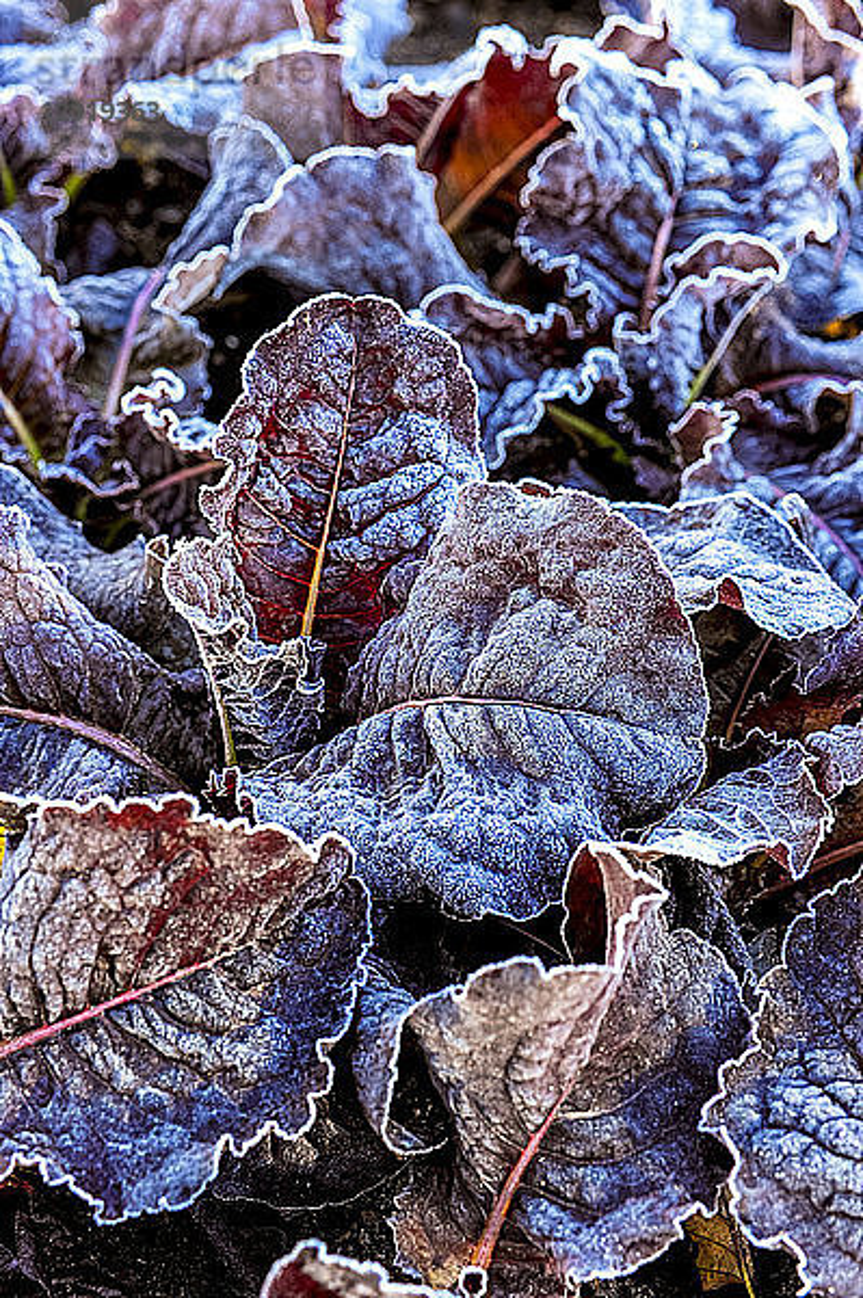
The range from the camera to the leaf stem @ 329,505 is 0.627 meters.
